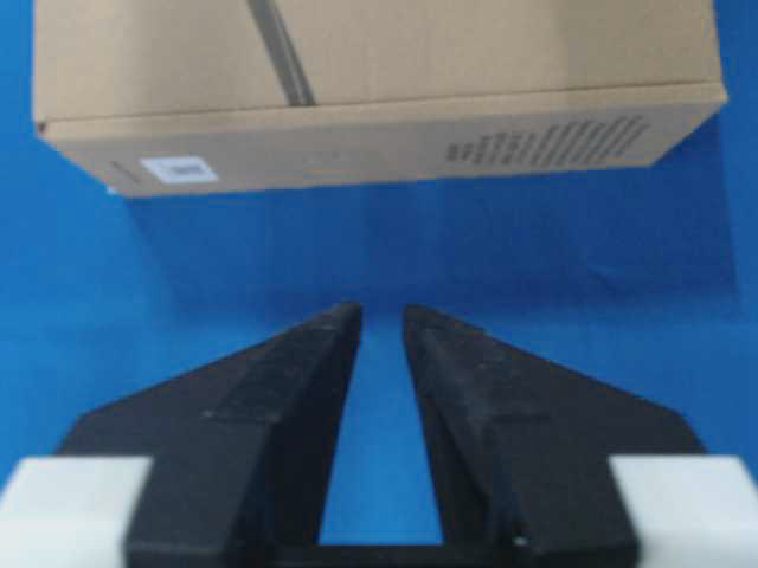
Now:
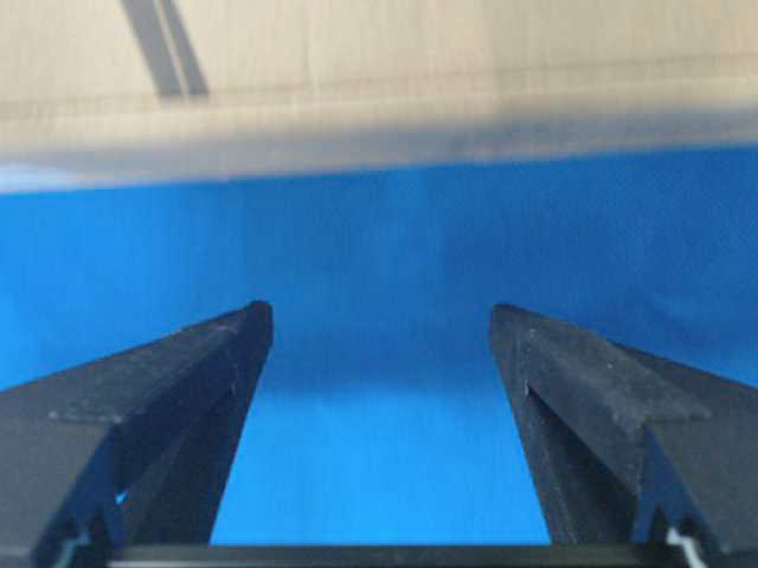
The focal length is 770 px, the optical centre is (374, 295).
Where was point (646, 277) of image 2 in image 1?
[591, 252]
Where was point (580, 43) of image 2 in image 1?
[520, 75]
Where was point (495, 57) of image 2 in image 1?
[473, 83]
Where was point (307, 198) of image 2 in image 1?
[361, 202]
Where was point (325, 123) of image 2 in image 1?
[378, 120]
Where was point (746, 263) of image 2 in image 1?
[660, 242]
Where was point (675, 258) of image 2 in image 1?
[611, 240]
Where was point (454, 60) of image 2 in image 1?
[450, 85]
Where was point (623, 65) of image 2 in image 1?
[545, 86]
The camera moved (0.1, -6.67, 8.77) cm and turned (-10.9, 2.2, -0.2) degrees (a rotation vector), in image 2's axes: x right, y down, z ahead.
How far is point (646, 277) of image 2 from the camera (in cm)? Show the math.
Same point in image 1: (591, 252)
Lens distortion: small
Corrected for the turn = (591, 252) rotated by (10.9, -2.2, 0.2) degrees = (566, 104)
Shift in y = 104 - 277 = -173 px
Pixels from centre = 104 - 295 = -191 px
Depth = (focal length * move down - pixels from centre * move ahead) / shift = (770 * (-6.67) - (-191) * 8.77) / (-173) = (-5135.9 - (-1675.07)) / (-173) = -3460.83 / (-173) = 20.0 cm
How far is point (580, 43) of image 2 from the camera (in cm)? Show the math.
Same point in image 1: (520, 75)
Lens distortion: small
Corrected for the turn = (520, 75) rotated by (10.9, -2.2, 0.2) degrees = (501, -92)
Shift in y = -92 - 43 = -135 px
Pixels from centre = -92 - 295 = -387 px
Depth = (focal length * move down - pixels from centre * move ahead) / shift = (770 * (-6.67) - (-387) * 8.77) / (-135) = (-5135.9 - (-3393.99)) / (-135) = -1741.91 / (-135) = 12.9 cm
